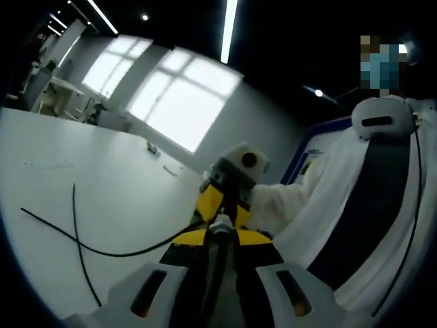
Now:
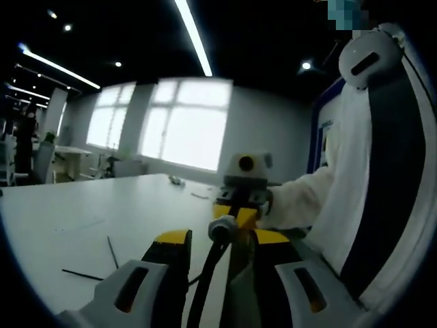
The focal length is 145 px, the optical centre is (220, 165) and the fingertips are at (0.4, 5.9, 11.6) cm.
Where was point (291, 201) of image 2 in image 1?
[260, 204]
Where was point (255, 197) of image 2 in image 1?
[244, 196]
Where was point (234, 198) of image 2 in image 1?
[224, 186]
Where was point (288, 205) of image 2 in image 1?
[257, 206]
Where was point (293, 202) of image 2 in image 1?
[262, 205]
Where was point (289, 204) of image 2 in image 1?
[258, 206]
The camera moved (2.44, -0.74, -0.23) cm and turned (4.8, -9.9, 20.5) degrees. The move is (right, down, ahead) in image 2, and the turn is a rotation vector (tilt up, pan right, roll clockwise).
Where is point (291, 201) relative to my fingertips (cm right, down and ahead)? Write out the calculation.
In image 1: (260, 204)
Lens distortion: too large to triangulate
Depth by eye ≈ 31.6 cm
Right of the camera ≈ 17.4 cm
Down from the camera ≈ 9.0 cm
Offset = (right, down, depth) - fingertips = (17.4, 9.0, 31.6) - (0.4, 5.9, 11.6) = (17.0, 3.1, 20.0) cm
Between the fingers? no
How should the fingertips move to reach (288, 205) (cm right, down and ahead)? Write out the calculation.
In image 1: (257, 206)
Lens distortion: too large to triangulate
Depth by eye ≈ 31.5 cm
Right of the camera ≈ 16.6 cm
Down from the camera ≈ 9.7 cm
Offset = (right, down, depth) - fingertips = (16.6, 9.7, 31.5) - (0.4, 5.9, 11.6) = (16.2, 3.8, 19.9) cm
Between the fingers? no
